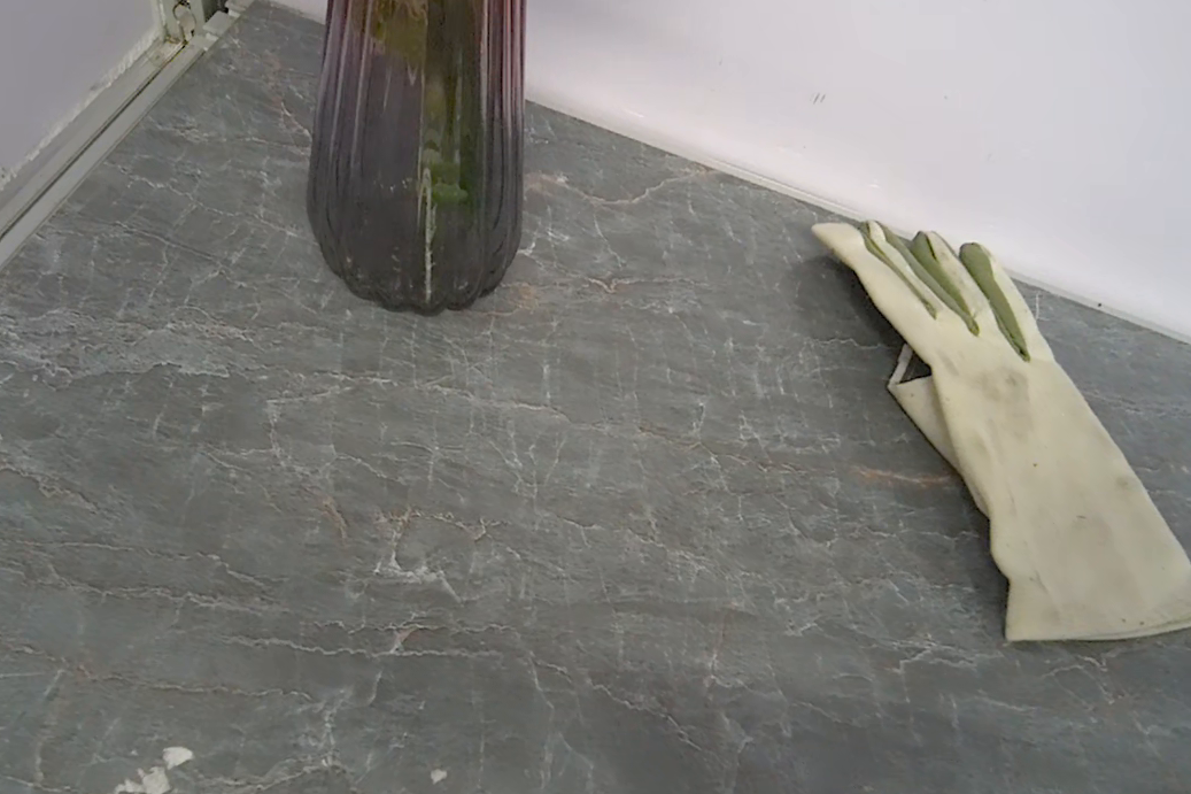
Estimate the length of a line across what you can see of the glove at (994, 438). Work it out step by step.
Physical span ~ 24.7 cm
Edges: (845, 224), (1133, 636)
Span in the image = sqrt((1133 - 845)**2 + (636 - 224)**2) = 503 px
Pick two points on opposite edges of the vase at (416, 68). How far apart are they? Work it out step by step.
Physical span ~ 7.9 cm
Edges: (323, 66), (522, 72)
Span in the image = sqrt((522 - 323)**2 + (72 - 66)**2) = 199 px
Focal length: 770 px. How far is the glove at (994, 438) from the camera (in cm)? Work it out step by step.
Depth = focal length * physical span / span in the image = 770 * 24.7 / 503 = 37.8 cm
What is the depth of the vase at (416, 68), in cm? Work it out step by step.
Depth = focal length * physical span / span in the image = 770 * 7.9 / 199 = 30.6 cm
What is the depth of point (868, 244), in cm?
44.9
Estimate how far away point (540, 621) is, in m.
0.310
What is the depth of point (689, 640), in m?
0.318
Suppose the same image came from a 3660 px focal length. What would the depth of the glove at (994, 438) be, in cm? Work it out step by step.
Depth = focal length * physical span / span in the image = 3660 * 24.7 / 503 = 179.7 cm
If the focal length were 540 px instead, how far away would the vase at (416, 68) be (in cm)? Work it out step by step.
Depth = focal length * physical span / span in the image = 540 * 7.9 / 199 = 21.4 cm
